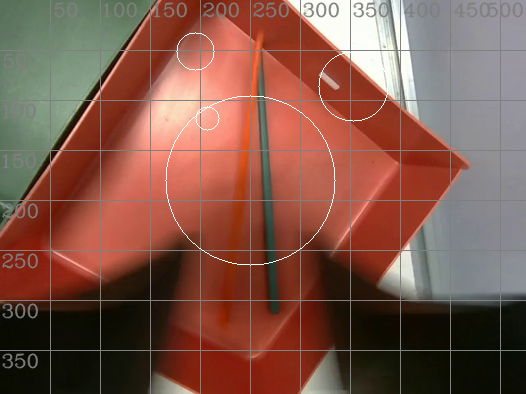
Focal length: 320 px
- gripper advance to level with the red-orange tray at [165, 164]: 71 mm
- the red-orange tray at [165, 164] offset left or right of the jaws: 59 mm left
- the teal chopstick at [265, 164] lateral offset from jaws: 7 mm right
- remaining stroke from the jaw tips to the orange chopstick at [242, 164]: 77 mm
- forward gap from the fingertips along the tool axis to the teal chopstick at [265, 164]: 80 mm
